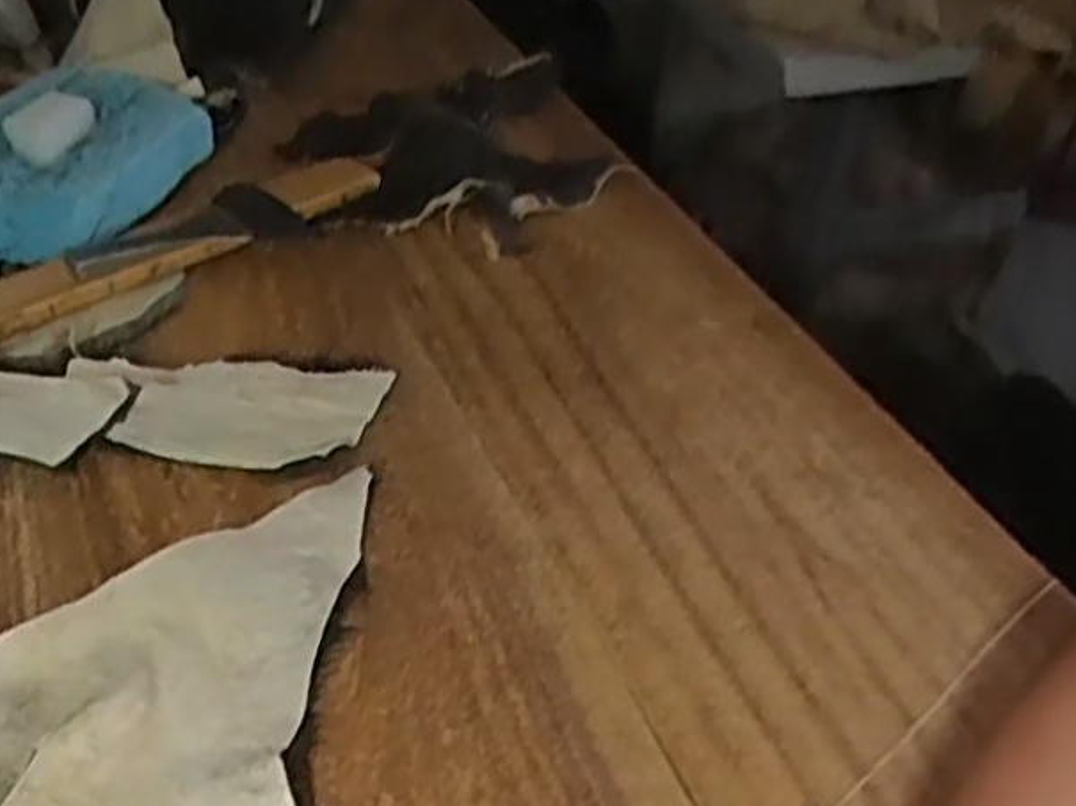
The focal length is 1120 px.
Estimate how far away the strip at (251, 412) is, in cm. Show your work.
Edge pixels: (66, 373), (395, 377)
Physical size ≈ 17.0 cm
Size in pixels = √((395 − 66)² + (377 − 373)²) = 329 px
Distance from the camera = focal length × physical size ÷ size in pixels = 1120 × 17.0 ÷ 329 = 57.9 cm
